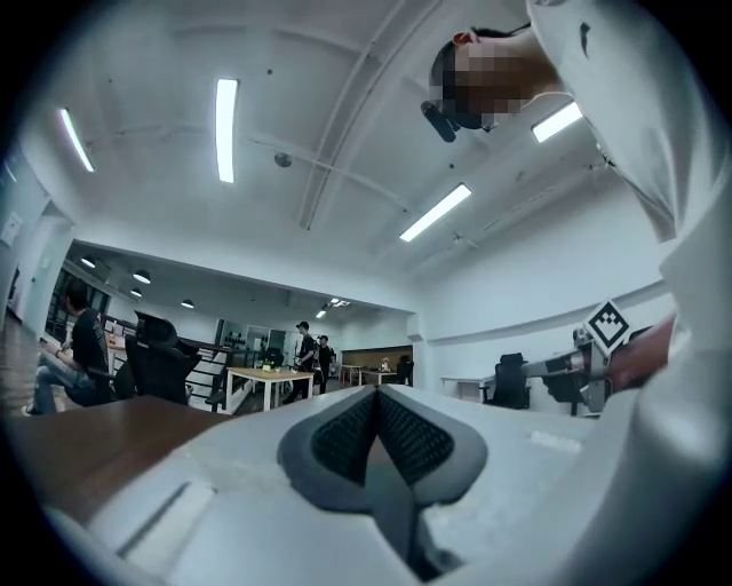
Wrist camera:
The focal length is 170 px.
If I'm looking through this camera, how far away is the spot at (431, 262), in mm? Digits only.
3637
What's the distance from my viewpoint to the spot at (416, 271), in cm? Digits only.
401.2
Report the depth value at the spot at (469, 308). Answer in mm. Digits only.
2805
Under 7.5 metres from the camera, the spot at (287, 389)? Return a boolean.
true
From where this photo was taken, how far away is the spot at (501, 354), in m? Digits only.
2.239
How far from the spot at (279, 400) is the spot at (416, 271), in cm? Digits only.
414.3
